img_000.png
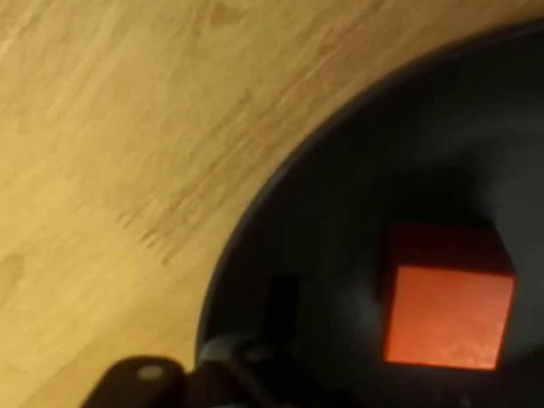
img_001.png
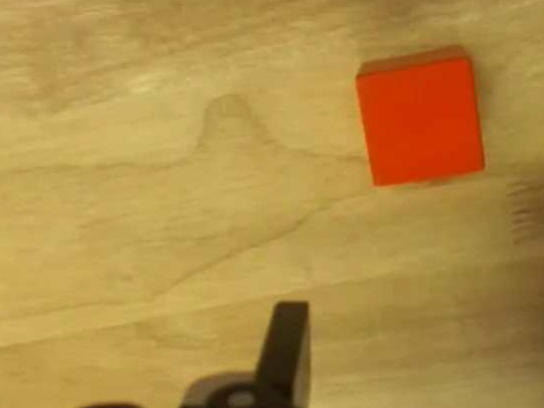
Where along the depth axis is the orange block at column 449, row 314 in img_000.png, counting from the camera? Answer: 16.9 centimeters
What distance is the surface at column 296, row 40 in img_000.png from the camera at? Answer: 18.0 centimeters
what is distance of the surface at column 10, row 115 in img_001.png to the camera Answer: 25.3 centimeters
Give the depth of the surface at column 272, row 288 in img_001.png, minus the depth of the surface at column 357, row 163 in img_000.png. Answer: 8.4 centimeters
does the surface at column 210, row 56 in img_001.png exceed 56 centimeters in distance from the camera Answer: No
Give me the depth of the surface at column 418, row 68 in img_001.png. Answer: 19.9 centimeters
